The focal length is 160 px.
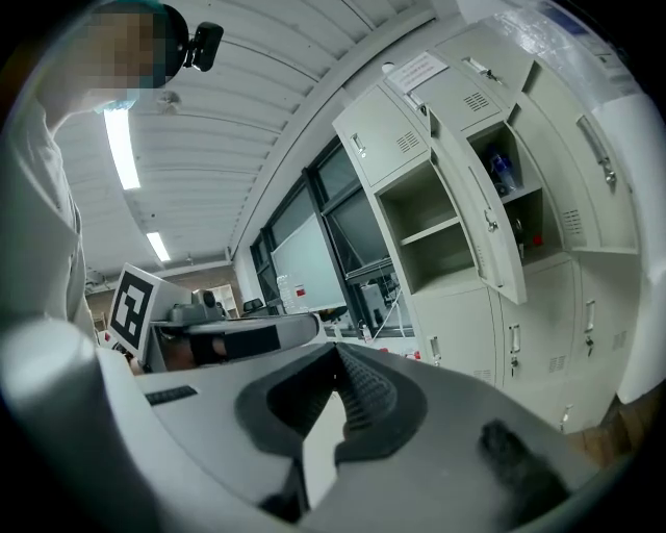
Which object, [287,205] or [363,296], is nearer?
[363,296]

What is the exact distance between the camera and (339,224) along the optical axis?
1.806m

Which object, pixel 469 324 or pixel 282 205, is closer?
pixel 469 324

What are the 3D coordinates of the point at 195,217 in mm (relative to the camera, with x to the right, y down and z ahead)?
(-2592, -883, 2318)

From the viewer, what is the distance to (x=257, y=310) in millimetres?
2556

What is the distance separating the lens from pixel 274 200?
8.270ft

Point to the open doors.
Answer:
(489, 224)

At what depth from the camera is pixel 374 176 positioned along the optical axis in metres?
0.579

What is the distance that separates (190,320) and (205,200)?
3037mm

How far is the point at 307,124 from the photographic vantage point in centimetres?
135.4

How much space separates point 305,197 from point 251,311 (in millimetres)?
2103

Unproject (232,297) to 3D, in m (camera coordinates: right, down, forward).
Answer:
(-2.782, 0.914, 3.858)

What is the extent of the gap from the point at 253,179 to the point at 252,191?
24.9cm

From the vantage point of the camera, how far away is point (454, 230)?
2.392 ft

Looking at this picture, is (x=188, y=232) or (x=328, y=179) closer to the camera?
(x=328, y=179)

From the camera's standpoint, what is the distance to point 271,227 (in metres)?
3.188

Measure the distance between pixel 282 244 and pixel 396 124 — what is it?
256.8 cm

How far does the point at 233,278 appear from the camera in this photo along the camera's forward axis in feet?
13.357
